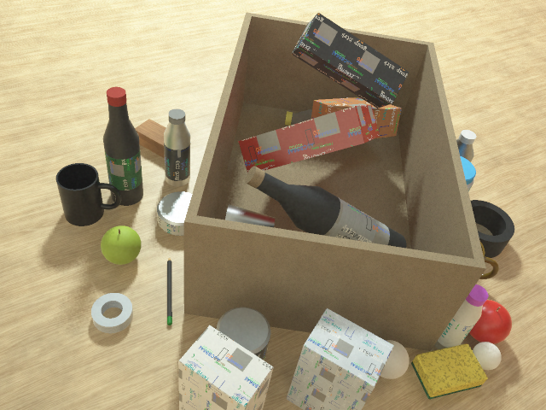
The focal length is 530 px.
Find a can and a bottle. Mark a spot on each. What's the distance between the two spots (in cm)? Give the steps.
Can: pixel (173, 212), depth ≈ 94.0 cm
Bottle: pixel (177, 149), depth ≈ 96.7 cm
Offset in the image plane ≈ 11.4 cm
Depth offset = 96.7 - 94.0 = 2.7 cm
Straight-line distance = sqrt(offset in the image plane^2 + depth offset^2) = sqrt(11.4^2 + 2.7^2) = 11.7 cm
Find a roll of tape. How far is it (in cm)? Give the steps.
Position in the image: (114, 322)
Edges: (91, 313), (132, 313)
Size in the image = 132 - 91 = 41 px
True size ≈ 6.1 cm
Depth = focal length * true size / size in the image = 530 * 6.1 / 41 = 78.9 cm
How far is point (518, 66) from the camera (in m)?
1.54
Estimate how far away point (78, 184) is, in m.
0.95
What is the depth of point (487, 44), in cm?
161.5
